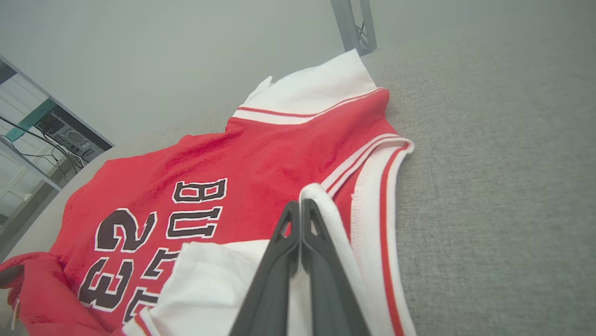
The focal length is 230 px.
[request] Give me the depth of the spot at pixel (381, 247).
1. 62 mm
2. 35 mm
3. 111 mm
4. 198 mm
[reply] 3
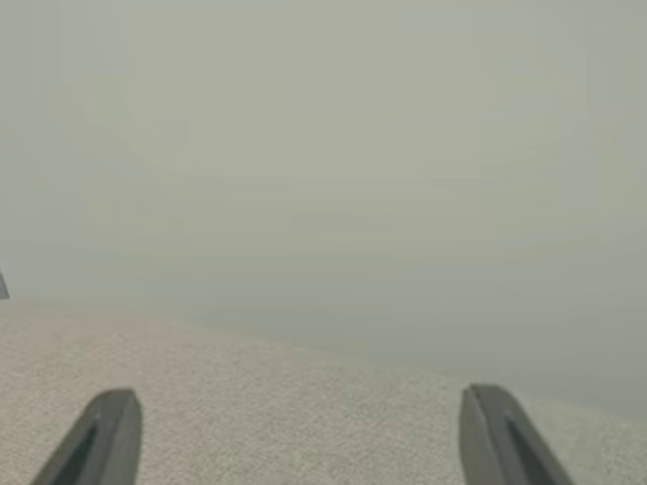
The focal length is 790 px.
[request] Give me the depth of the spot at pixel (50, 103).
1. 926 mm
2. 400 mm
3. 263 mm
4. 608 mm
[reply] 1
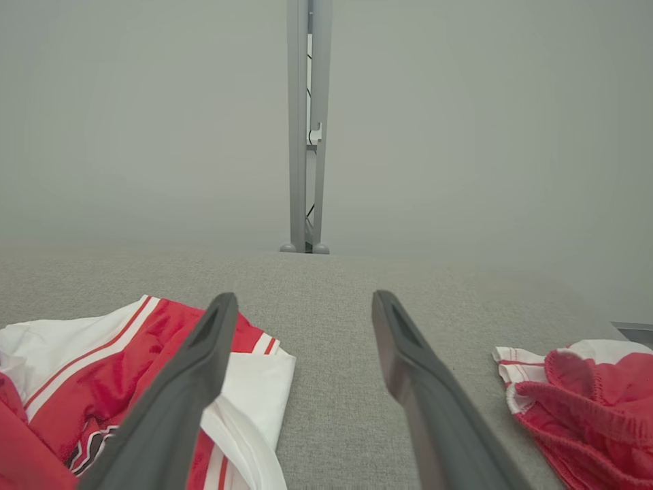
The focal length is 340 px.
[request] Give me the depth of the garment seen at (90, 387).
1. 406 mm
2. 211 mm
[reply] 2
